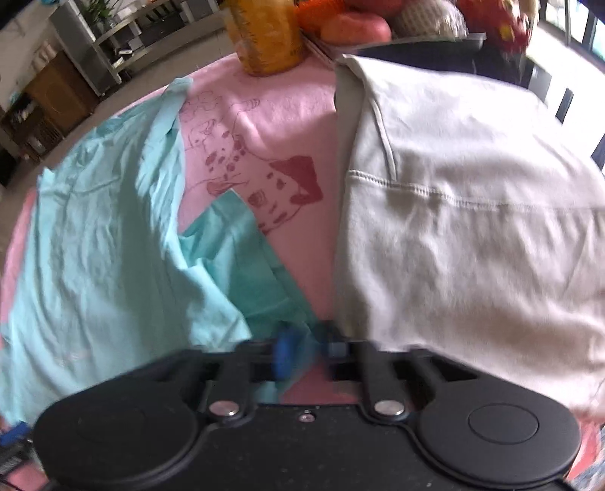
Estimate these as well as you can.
Q1. Of pixel column 542, row 179 and pixel column 277, row 50, which lies nearer to the camera?
A1. pixel column 542, row 179

Q2. How far does the camera sit from pixel column 314, row 84, in cm?
A2. 27.5

Q3. Work out how far pixel column 481, row 187 is from the camera's viewpoint. Report lengths in cm.
A3. 13.5

Q4. Work out how far pixel column 330, row 241 is from the camera's viewpoint. Report lengths in cm.
A4. 18.8

Q5. Depth of pixel column 500, row 224 from the viewer, in cm?
A5. 12.7

Q6. Checking: how far is pixel column 101, row 373 from my camera right now, in cm?
A6. 17.6

Q7. need distance pixel column 481, row 187 to pixel column 542, row 179
Report lengths in cm.
A7. 5.2

